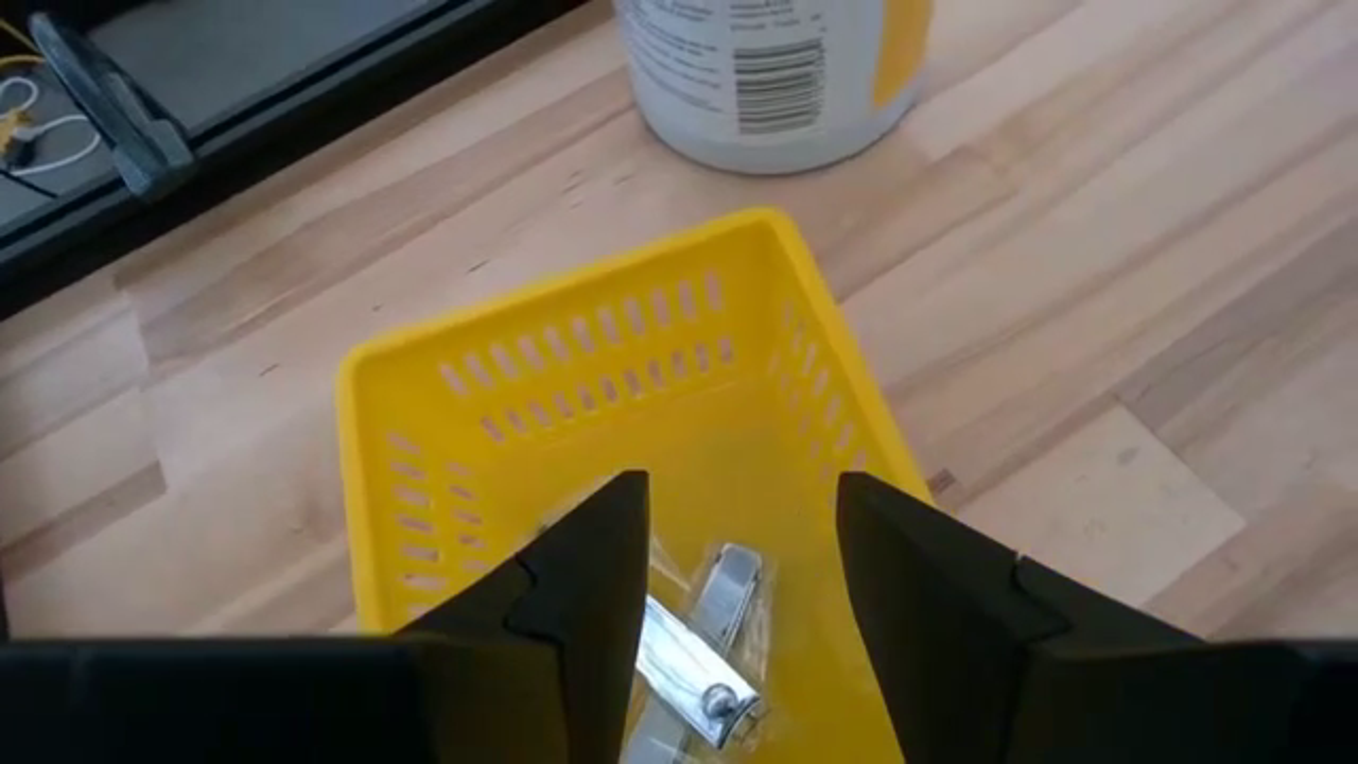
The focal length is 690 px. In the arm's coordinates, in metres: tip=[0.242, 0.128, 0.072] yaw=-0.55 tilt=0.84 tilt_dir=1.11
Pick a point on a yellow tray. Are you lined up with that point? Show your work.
Yellow tray: at (573, 298)
Where the gripper would land if it went straight down: (753, 599)
Error right in the picture ≈ -0.039 m
Error up in the picture ≈ 0.060 m
Picture right, in the arm's axes = (cos(yaw), sin(yaw)) = (cos(-0.55), sin(-0.55)) = (0.853, -0.523)
Picture up, in the arm's axes = (-sin(yaw), cos(yaw)) = (0.523, 0.853)
Move = error right · picture right + error up · picture up = -0.039 · (0.853, -0.523) + 0.060 · (0.523, 0.853) = (-0.002, 0.072) m
New position = tip + move = (0.242, 0.128) + (-0.002, 0.072) = (0.240, 0.200) m
Length of the move = √((-0.002)² + 0.072²) = 0.072 m
Lined up (within 0.02 m)? 0.072 ≥ 0.02, so no
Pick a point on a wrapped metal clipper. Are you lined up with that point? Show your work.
Wrapped metal clipper: at (711, 635)
Where the gripper would land if it went straight down: (753, 599)
Error right in the picture ≈ -0.011 m
Error up in the picture ≈ -0.009 m
Picture right, in the arm's axes = (cos(yaw), sin(yaw)) = (cos(-0.55), sin(-0.55)) = (0.853, -0.523)
Picture up, in the arm's axes = (-sin(yaw), cos(yaw)) = (0.523, 0.853)
Move = error right · picture right + error up · picture up = -0.011 · (0.853, -0.523) + (-0.009) · (0.523, 0.853) = (-0.014, -0.002) m
New position = tip + move = (0.242, 0.128) + (-0.014, -0.002) = (0.228, 0.126) m
Length of the move = √((-0.014)² + (-0.002)²) = 0.014 m
Lined up (within 0.02 m)? 0.014 < 0.02, so yes
